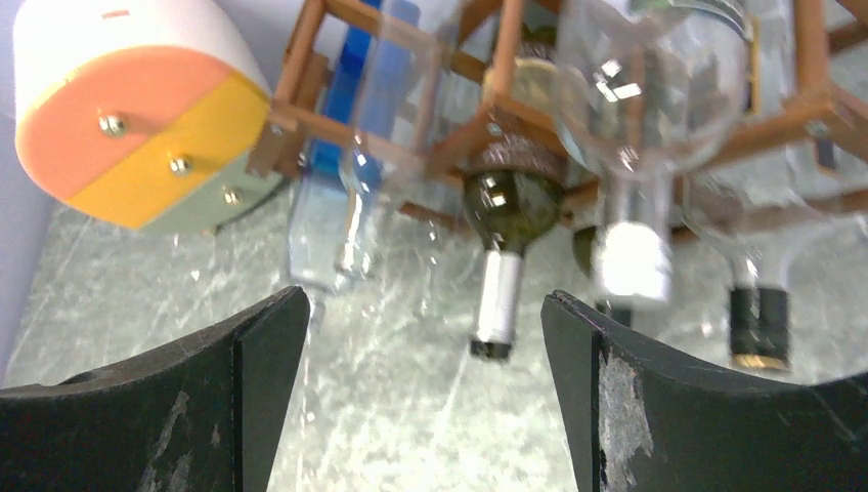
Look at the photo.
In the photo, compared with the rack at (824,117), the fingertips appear lower.
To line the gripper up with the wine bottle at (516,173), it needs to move 2.1 inches right.
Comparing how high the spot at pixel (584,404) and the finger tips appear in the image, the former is lower.
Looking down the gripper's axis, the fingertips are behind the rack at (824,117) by 3.6 inches.
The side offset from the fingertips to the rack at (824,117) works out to 7.0 inches right.
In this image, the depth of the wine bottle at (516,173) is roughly 11.6 inches.
